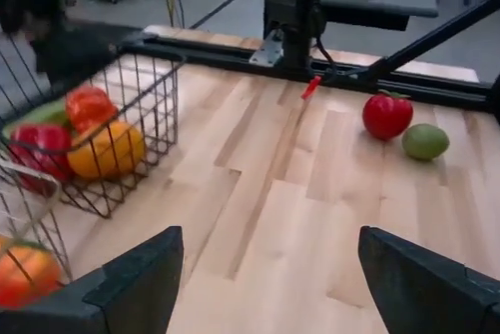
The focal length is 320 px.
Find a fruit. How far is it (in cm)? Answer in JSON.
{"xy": [425, 139], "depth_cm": 43.4}
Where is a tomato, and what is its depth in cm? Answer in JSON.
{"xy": [387, 110], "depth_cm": 45.7}
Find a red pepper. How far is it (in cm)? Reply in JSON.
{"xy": [42, 136], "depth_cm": 38.0}
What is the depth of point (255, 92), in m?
0.59
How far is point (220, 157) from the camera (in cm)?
45.4
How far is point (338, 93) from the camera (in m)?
0.59
